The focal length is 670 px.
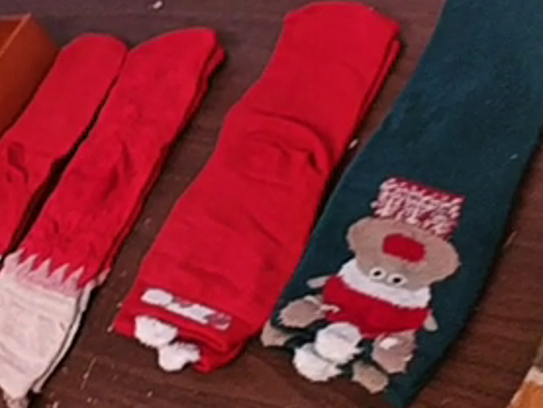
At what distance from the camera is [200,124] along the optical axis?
42.7 cm

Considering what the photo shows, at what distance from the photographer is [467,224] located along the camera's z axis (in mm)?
296

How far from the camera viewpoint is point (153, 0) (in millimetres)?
538

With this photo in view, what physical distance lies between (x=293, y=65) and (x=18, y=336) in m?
0.24

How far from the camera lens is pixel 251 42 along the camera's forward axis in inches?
17.79

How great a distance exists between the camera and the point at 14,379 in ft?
1.18

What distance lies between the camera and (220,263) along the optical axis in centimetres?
34.8

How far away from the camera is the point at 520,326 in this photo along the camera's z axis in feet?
0.90

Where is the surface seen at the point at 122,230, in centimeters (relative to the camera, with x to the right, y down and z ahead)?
(-9.0, 1.7, 39.8)

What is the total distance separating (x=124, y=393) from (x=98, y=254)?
0.09 meters

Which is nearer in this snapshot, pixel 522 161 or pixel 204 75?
pixel 522 161

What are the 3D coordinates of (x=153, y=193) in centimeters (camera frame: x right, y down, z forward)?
(-7.3, -0.6, 41.0)

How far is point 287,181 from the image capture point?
1.173 feet

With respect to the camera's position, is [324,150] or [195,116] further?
[195,116]

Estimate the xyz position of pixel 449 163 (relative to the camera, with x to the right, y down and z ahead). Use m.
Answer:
(0.086, -0.019, 0.313)

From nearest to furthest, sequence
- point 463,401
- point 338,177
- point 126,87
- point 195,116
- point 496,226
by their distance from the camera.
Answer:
point 463,401, point 496,226, point 338,177, point 195,116, point 126,87

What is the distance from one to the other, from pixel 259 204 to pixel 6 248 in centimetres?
19.1

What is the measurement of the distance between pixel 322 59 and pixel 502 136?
130 mm

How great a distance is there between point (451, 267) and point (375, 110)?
115 millimetres

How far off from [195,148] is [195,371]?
147 mm

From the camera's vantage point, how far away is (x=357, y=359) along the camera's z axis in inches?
11.22

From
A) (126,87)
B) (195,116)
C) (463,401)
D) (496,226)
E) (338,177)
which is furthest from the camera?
(126,87)

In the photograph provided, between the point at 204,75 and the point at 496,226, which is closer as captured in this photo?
the point at 496,226
